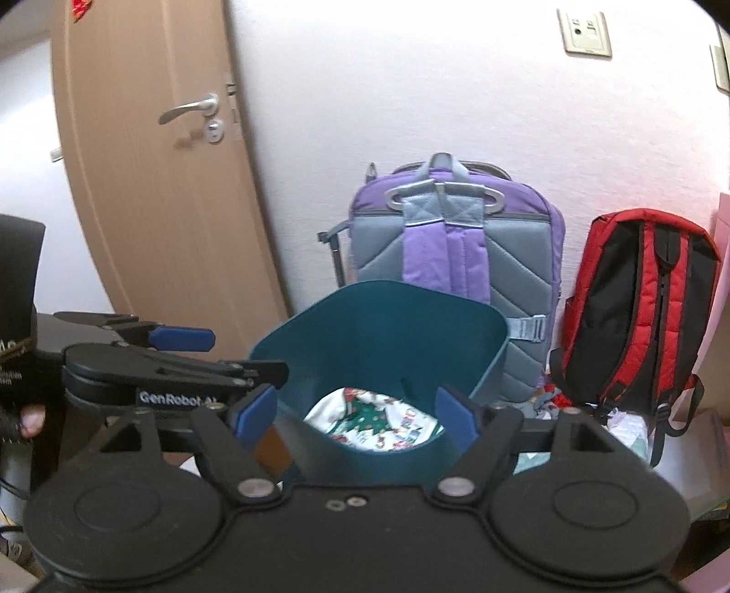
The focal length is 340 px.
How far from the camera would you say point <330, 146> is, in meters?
Depth: 0.651 meters.
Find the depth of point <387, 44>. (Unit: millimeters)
Estimated at 480 millimeters.
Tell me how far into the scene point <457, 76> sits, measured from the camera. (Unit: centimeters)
The camera is 46.3 centimeters from point <457, 76>.
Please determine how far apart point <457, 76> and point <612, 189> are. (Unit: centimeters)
Roughly 32.5 centimeters in a straight line.
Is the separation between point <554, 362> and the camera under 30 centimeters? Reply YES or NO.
NO
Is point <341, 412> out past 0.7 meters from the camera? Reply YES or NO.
NO
